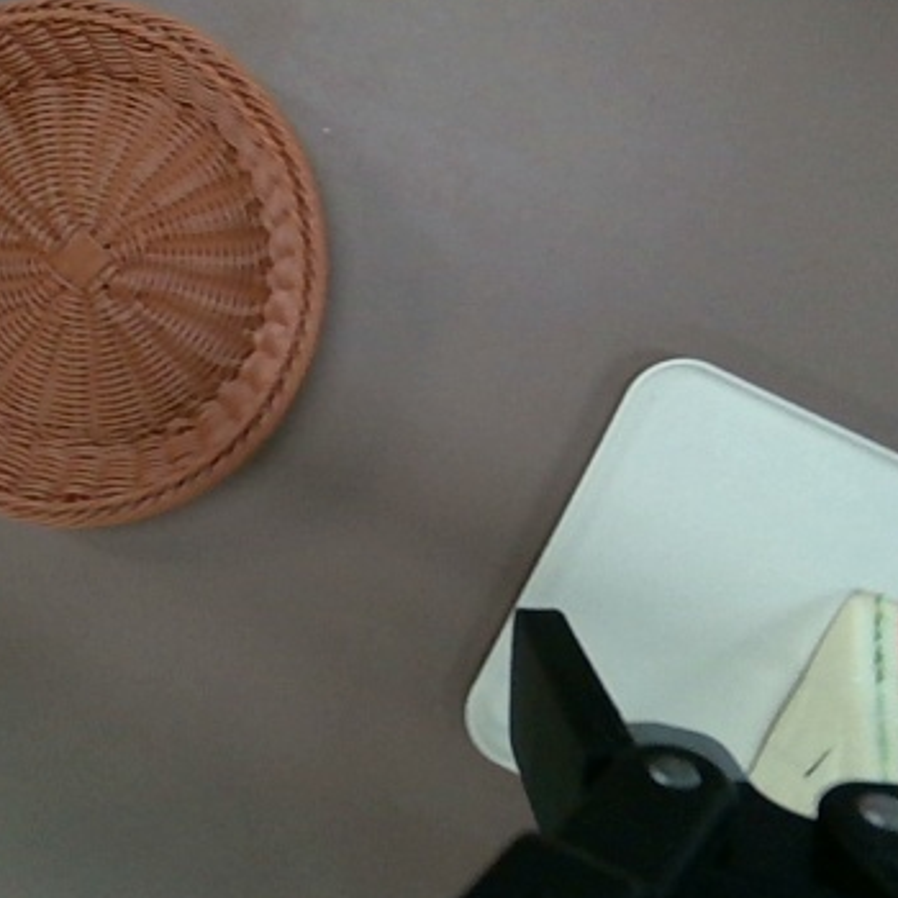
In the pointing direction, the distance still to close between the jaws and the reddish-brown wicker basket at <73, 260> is 17.0 in.
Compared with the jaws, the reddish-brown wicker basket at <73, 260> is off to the left.
